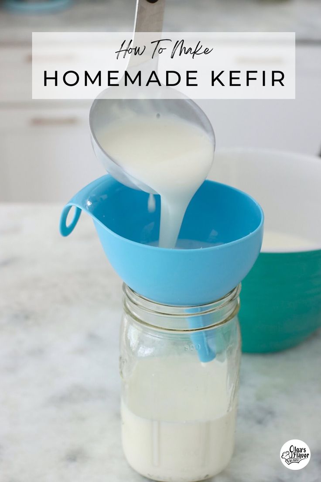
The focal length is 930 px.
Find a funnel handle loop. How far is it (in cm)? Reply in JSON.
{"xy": [64, 219], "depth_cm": 71.0}
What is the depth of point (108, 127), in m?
0.716
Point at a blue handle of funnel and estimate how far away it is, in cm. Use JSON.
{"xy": [79, 205], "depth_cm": 66.9}
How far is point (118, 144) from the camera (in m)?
0.712
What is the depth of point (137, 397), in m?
0.716
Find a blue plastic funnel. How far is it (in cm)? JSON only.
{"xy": [174, 264], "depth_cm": 62.4}
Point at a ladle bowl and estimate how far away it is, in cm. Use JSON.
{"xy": [133, 111], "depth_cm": 72.4}
